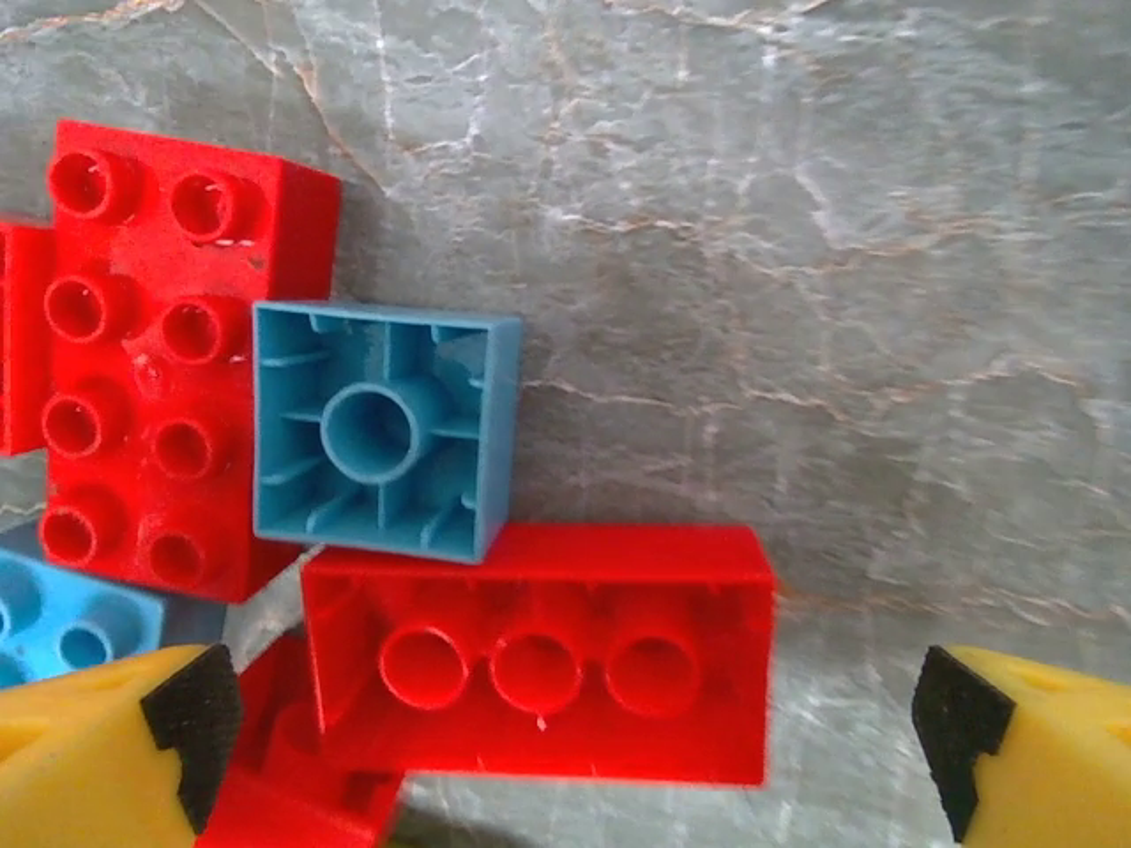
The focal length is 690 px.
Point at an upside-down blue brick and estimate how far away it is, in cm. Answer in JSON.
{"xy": [380, 433], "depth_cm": 9.7}
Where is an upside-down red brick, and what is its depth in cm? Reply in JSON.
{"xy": [539, 654], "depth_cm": 9.8}
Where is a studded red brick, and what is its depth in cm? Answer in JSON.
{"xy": [159, 354], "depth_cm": 9.4}
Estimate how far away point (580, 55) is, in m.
0.100
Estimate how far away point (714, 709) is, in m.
0.096
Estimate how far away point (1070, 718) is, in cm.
6.9
